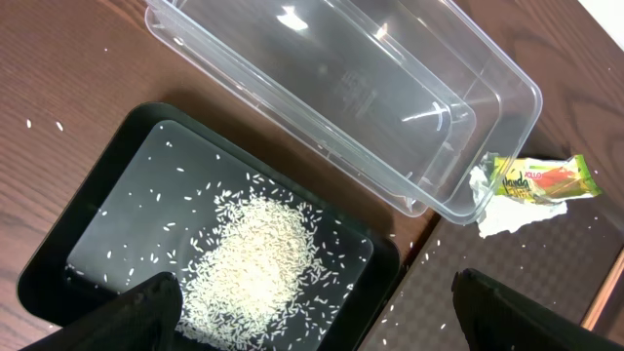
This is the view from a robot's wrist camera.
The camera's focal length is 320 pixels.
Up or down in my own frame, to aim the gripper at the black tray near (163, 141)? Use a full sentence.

In the gripper frame, pointing straight at the black tray near (163, 141) requires the gripper to move down.

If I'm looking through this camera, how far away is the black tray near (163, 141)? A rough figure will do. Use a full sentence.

Relative to the camera, the black tray sits at a depth of 280 millimetres.

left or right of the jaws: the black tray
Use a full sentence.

The side of the gripper that the black tray is on is the left.

